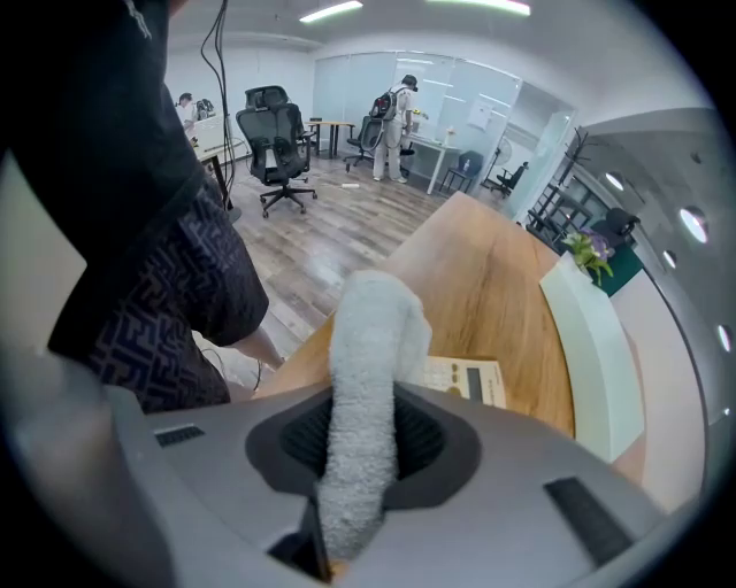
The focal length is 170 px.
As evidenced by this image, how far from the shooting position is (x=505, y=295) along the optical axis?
0.23m

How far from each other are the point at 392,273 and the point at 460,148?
359.7 cm

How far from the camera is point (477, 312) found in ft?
0.67

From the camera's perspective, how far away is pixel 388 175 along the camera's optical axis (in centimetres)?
250.2

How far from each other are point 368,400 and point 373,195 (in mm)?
2339

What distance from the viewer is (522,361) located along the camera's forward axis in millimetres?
170

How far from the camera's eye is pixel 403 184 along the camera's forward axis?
2404mm

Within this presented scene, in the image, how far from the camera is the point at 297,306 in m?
1.04

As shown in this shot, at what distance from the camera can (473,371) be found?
0.15 m

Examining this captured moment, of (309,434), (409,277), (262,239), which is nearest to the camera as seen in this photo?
(309,434)

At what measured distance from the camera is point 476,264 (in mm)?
260

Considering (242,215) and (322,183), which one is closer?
(242,215)

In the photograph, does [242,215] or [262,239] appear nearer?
[262,239]

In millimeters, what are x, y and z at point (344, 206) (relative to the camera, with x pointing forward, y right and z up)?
(1788, -270, 976)

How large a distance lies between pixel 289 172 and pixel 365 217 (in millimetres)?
840

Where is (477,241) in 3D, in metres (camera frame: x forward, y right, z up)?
(0.303, 0.216, 0.104)

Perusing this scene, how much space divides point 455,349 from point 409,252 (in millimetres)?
149

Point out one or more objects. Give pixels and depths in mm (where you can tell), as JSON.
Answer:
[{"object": "calculator", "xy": [465, 380], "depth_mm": 140}, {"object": "cloth", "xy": [365, 380]}]
